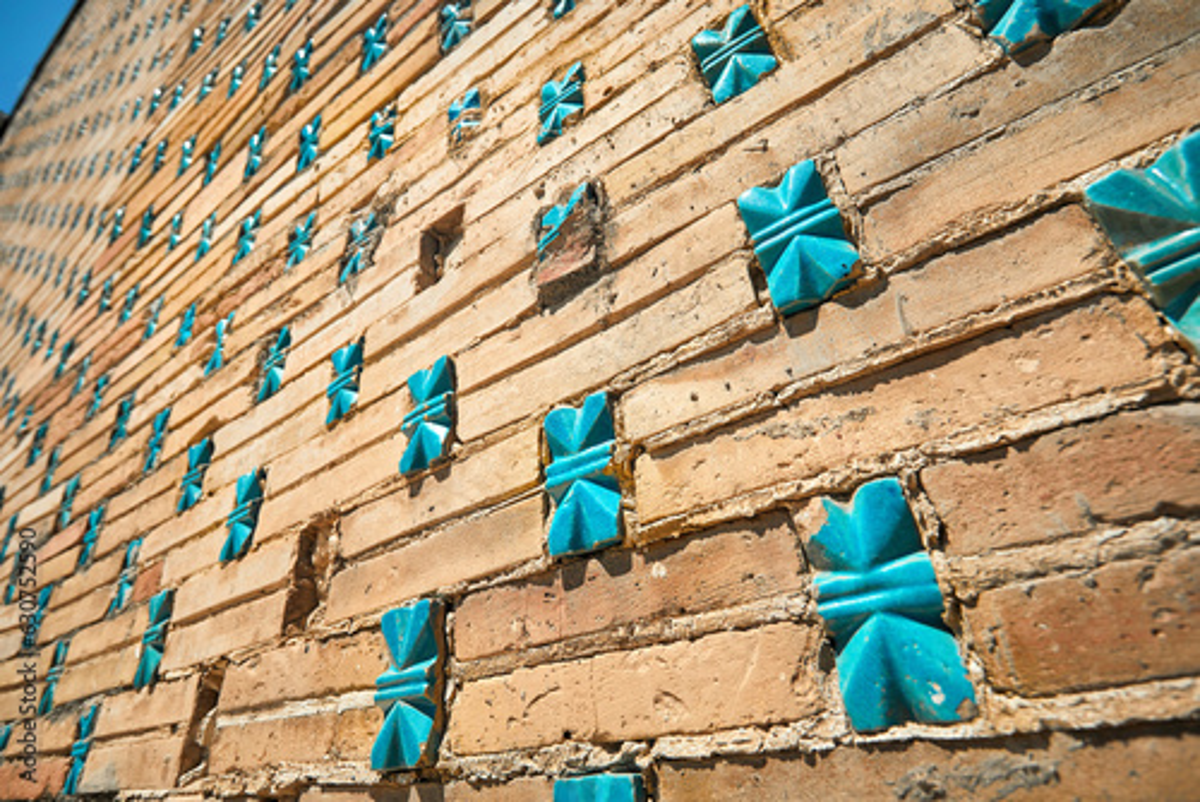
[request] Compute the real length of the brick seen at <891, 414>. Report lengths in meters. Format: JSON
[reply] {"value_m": 0.261}
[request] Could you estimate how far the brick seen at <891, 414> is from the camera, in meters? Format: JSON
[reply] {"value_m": 0.377}
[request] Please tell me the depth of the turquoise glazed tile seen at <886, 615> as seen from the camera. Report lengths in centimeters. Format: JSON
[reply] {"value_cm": 34.1}
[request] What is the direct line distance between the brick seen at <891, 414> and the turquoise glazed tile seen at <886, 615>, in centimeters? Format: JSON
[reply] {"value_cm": 9.8}
